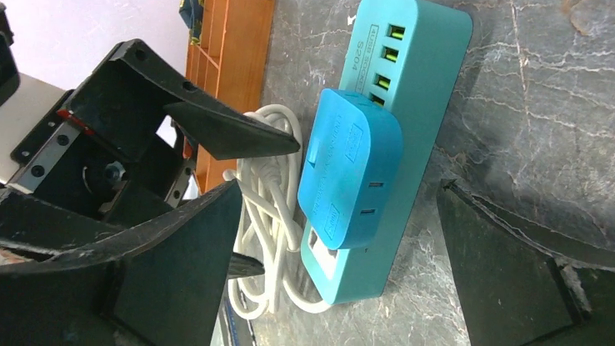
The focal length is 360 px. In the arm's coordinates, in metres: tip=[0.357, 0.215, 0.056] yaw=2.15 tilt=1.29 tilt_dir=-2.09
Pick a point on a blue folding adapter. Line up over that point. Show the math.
Blue folding adapter: pixel (355, 149)
Where the gripper would land: (345, 187)
Offset right in the picture ≈ 0.009 m
Offset up in the picture ≈ 0.014 m
Picture right, in the arm's axes = (cos(yaw), sin(yaw)) = (cos(2.15), sin(2.15)) = (-0.547, 0.837)
Picture up, in the arm's axes = (-sin(yaw), cos(yaw)) = (-0.837, -0.547)
Move = offset right * picture right + offset up * picture up = 0.009 * (-0.547, 0.837) + 0.014 * (-0.837, -0.547) = (-0.017, 0.000) m
Target = tip + move = (0.357, 0.215) + (-0.017, 0.000) = (0.340, 0.215) m
Distance to move = sqrt((-0.017)^2 + 0.000^2) = 0.017 m
Lined up to begin with (within 0.02 m)? 0.017 < 0.02, so yes
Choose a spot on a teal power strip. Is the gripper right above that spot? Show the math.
Teal power strip: pixel (411, 33)
Where the gripper would land: (345, 187)
Offset right in the picture ≈ 0.029 m
Offset up in the picture ≈ 0.059 m
Picture right, in the arm's axes = (cos(yaw), sin(yaw)) = (cos(2.15), sin(2.15)) = (-0.547, 0.837)
Picture up, in the arm's axes = (-sin(yaw), cos(yaw)) = (-0.837, -0.547)
Move = offset right * picture right + offset up * picture up = 0.029 * (-0.547, 0.837) + 0.059 * (-0.837, -0.547) = (-0.065, -0.008) m
Target = tip + move = (0.357, 0.215) + (-0.065, -0.008) = (0.292, 0.207) m
Distance to move = sqrt((-0.065)^2 + (-0.008)^2) = 0.065 m
Lined up (within 0.02 m)? 0.065 >= 0.02, so no
